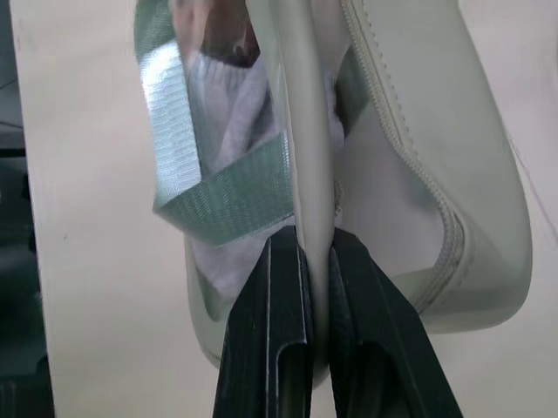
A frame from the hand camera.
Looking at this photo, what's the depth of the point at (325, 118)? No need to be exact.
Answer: Roughly 8 centimetres.
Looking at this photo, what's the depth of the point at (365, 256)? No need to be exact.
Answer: Roughly 7 centimetres.
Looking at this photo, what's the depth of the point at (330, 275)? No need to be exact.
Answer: Roughly 7 centimetres.
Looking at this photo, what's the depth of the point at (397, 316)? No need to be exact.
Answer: Roughly 6 centimetres.
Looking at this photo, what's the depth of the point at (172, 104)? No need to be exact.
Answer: Roughly 15 centimetres.
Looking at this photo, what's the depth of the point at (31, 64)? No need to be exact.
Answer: Roughly 24 centimetres.
